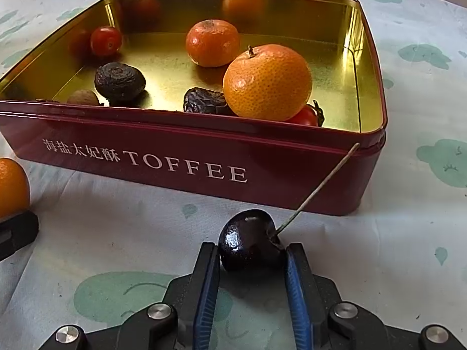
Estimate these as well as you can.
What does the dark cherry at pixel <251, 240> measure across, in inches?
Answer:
1 in.
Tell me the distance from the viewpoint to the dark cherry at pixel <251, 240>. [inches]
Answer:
4 in.
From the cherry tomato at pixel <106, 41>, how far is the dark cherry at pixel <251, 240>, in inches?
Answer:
9 in.
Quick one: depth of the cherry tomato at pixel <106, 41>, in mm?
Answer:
236 mm.
